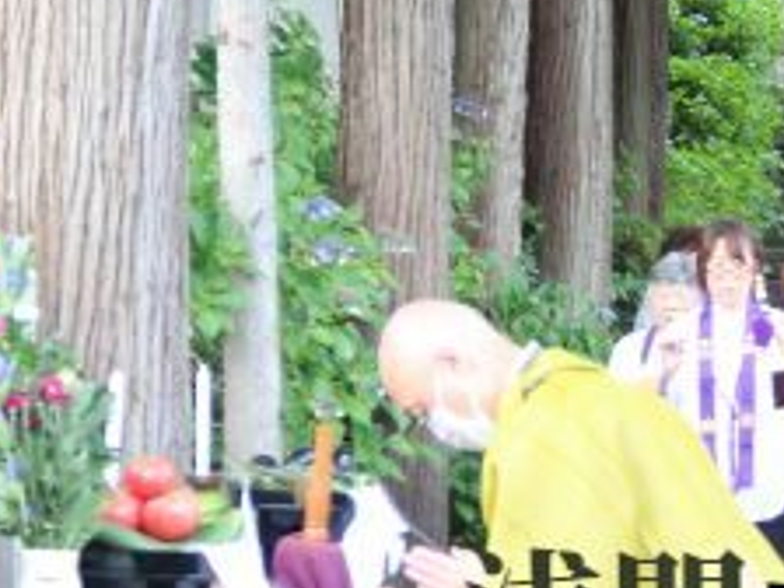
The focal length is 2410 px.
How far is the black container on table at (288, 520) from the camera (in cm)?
520.3
